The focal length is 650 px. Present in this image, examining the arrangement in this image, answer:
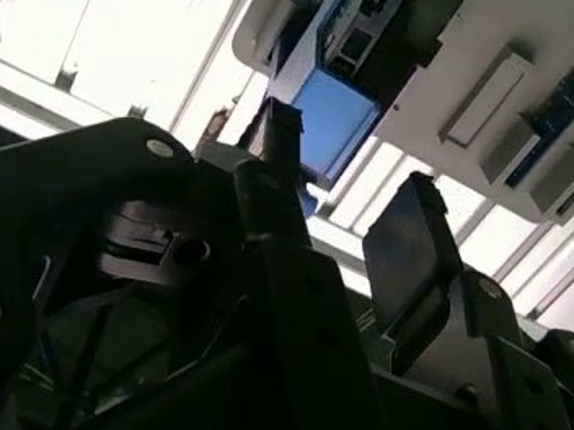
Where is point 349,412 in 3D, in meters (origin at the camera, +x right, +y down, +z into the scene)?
(0.007, 0.023, 0.074)

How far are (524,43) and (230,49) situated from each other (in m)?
0.147

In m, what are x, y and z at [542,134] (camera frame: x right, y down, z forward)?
(0.130, -0.041, 0.324)

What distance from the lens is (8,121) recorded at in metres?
0.349

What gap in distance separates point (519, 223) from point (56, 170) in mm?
336

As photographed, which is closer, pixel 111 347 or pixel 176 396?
pixel 176 396

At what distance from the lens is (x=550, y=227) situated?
38.5 cm

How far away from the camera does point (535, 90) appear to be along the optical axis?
330mm

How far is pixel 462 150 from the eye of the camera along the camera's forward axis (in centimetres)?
34.4

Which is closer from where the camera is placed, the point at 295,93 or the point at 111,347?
the point at 295,93

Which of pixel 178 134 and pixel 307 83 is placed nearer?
pixel 307 83

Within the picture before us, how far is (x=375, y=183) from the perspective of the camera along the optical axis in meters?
0.370

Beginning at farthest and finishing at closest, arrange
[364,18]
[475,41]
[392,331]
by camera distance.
[475,41]
[364,18]
[392,331]

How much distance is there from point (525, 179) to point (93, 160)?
0.990 ft

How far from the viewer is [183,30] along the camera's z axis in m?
0.325

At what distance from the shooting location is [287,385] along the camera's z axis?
7.3cm

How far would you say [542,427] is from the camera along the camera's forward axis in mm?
87

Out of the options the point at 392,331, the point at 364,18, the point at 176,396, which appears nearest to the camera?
the point at 176,396

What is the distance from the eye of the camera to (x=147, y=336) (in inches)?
57.88

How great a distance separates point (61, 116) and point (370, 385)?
0.313 m

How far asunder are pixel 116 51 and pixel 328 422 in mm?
296

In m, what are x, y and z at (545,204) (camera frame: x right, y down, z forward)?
(0.140, -0.006, 0.346)

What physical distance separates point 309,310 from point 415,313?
2.13 inches
